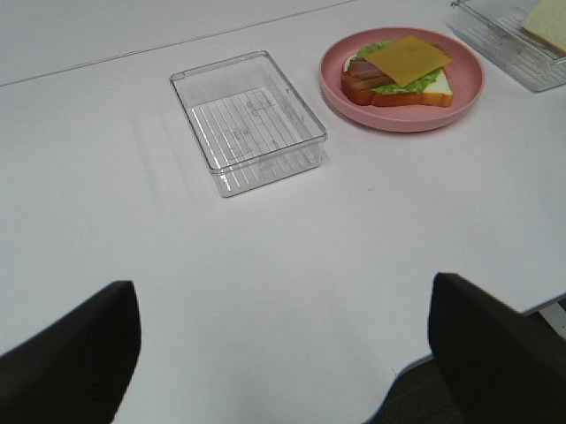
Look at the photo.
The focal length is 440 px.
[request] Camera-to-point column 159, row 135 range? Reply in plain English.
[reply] Point column 159, row 135 sits about 549 mm away.
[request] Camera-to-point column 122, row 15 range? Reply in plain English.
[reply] Point column 122, row 15 sits about 762 mm away.
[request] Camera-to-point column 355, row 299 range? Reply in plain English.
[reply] Point column 355, row 299 sits about 390 mm away.
